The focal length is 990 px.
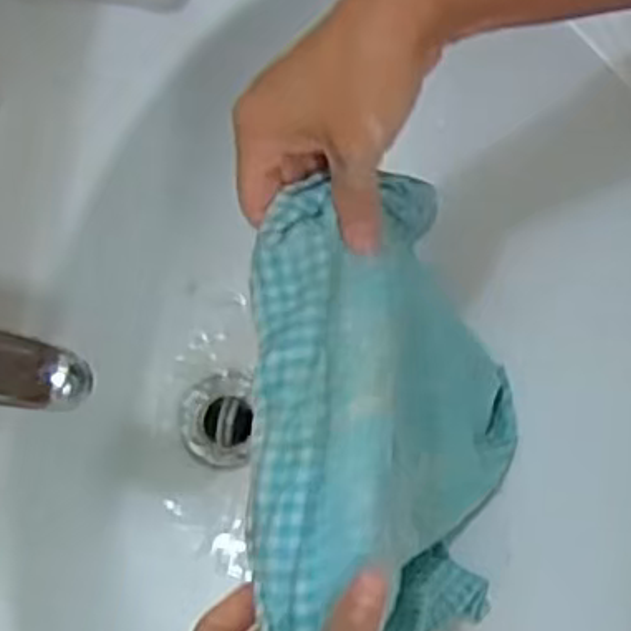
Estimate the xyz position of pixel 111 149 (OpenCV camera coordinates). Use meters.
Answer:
(-0.123, -0.102, 0.636)

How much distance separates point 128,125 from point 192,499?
0.238 m

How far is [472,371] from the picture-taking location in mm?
600

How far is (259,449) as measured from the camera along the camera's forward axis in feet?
1.372

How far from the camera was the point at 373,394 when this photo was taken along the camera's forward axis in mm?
449

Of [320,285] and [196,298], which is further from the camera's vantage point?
[196,298]

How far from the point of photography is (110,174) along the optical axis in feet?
2.106

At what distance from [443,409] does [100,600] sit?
22.6 centimetres

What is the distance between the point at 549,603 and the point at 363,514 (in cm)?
20.3

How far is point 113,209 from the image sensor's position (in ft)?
2.132

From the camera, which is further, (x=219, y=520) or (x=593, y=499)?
(x=219, y=520)

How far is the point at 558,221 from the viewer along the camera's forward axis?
0.605 metres

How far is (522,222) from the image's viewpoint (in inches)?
24.32

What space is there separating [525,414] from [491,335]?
0.058 metres

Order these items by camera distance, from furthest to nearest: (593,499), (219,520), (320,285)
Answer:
1. (219,520)
2. (593,499)
3. (320,285)

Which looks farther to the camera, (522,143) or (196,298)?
(196,298)

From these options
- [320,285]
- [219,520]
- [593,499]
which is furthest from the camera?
[219,520]

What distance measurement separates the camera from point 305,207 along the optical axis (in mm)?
458

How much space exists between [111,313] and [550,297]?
0.282 meters

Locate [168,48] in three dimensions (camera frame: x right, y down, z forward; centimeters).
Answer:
(-8.7, -16.1, 61.8)

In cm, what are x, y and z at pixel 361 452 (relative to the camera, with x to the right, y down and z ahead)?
(2.1, 6.0, 43.6)

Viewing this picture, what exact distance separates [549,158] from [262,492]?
30.2 centimetres

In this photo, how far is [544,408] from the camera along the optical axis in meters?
0.612
